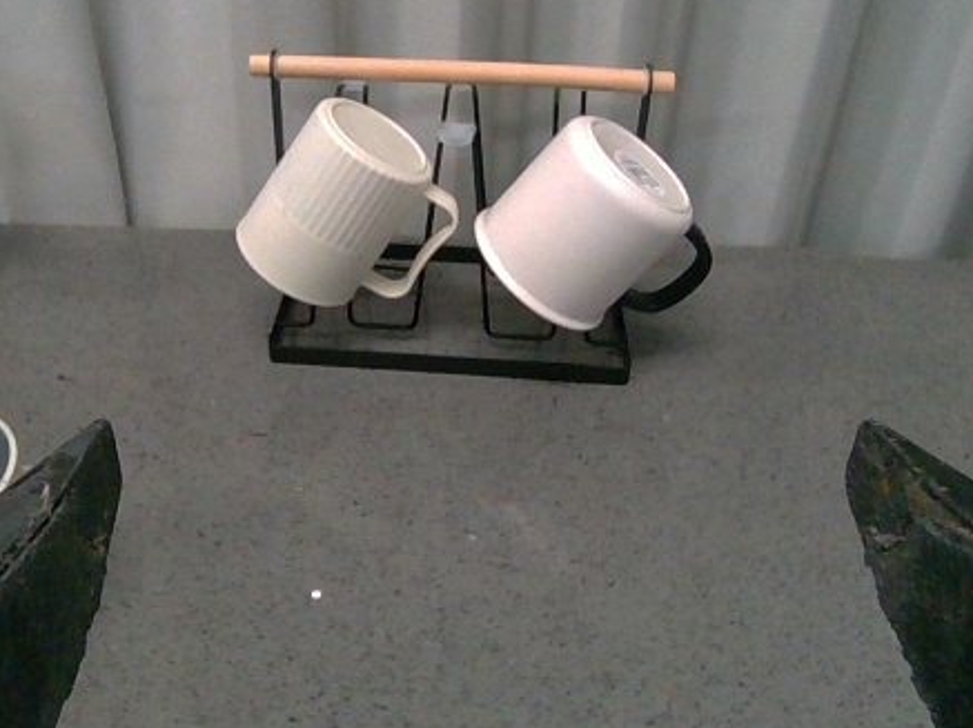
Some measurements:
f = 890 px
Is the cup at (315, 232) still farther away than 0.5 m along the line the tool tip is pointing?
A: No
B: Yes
A

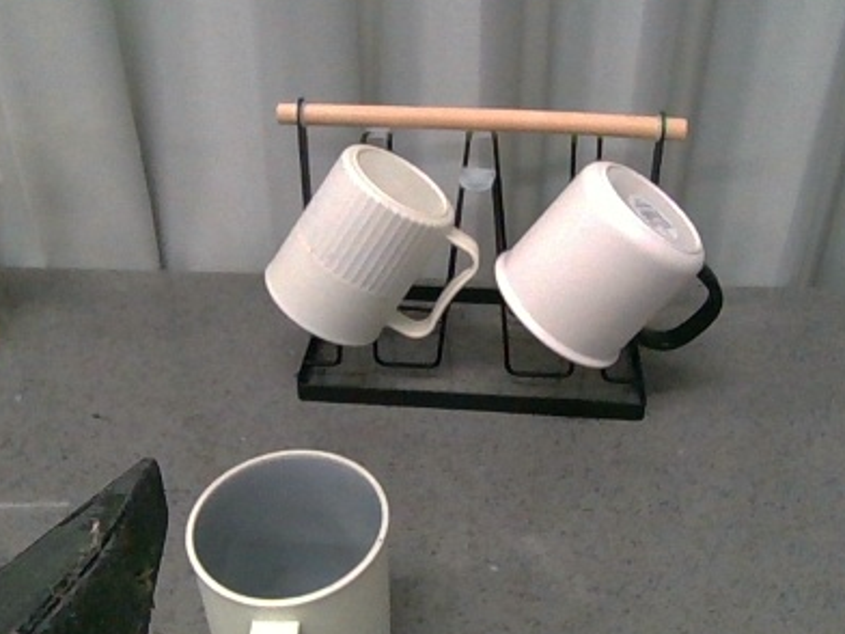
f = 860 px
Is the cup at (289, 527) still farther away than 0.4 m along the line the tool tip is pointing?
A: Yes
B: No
B

